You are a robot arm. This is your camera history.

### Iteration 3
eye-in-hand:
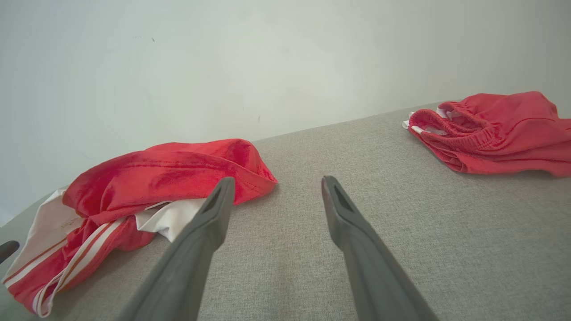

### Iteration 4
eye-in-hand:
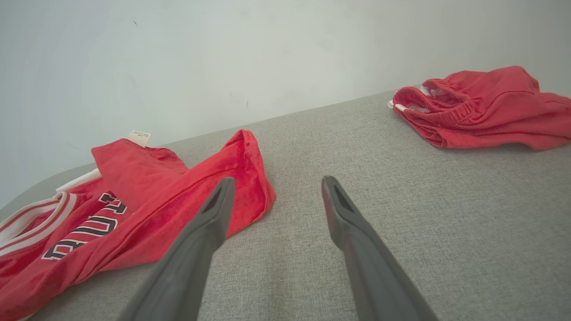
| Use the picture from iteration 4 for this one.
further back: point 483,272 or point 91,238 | Point 91,238 |
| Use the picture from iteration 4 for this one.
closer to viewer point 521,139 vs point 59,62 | Point 521,139 |
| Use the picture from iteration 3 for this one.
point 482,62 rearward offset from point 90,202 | 25.5 cm |
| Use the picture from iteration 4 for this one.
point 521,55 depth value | 50.0 cm |
